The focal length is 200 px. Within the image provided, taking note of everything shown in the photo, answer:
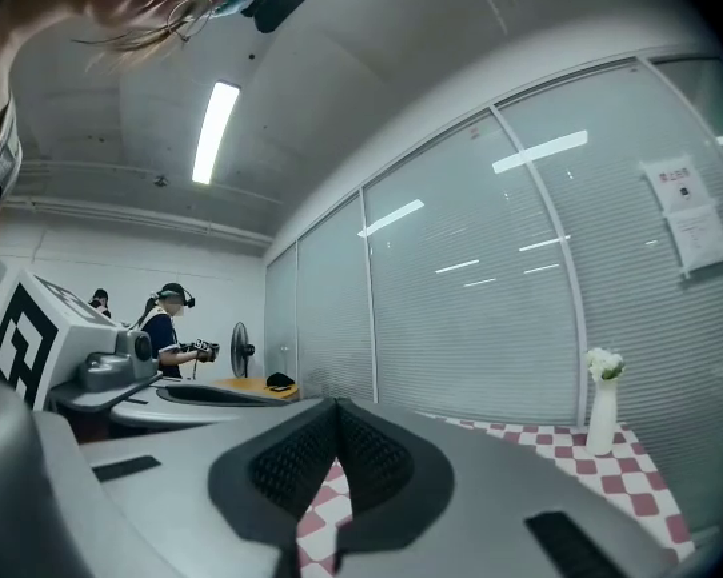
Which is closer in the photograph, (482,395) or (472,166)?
(482,395)

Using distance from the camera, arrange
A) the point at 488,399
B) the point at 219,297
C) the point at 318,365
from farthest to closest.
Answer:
1. the point at 219,297
2. the point at 318,365
3. the point at 488,399

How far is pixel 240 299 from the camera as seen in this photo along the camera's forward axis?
8.901 feet

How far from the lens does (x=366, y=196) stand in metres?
1.550

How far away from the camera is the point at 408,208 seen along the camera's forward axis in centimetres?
124.6

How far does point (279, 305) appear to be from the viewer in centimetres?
245.2

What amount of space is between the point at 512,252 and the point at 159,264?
3.775m

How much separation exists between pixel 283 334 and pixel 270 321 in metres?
0.519

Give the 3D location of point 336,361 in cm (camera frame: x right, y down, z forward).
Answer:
(-19.1, 57.1, 152.2)

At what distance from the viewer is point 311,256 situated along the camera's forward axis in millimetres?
2010

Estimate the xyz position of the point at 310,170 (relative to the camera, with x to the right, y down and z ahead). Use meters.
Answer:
(-0.617, -1.499, 2.294)

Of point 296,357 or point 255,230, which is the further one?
point 255,230

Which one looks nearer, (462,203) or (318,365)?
(462,203)

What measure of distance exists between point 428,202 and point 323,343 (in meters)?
1.343

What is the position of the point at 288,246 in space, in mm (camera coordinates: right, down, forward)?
(-910, -550, 2426)

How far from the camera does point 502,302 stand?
81.1cm

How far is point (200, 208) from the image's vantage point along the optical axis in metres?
2.392

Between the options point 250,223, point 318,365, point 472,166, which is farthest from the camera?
point 250,223

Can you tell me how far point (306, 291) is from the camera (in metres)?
1.993

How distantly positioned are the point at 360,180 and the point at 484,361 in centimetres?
155.2

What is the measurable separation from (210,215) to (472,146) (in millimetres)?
3274

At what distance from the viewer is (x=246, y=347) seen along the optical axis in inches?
93.93

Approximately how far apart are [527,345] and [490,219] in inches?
23.49
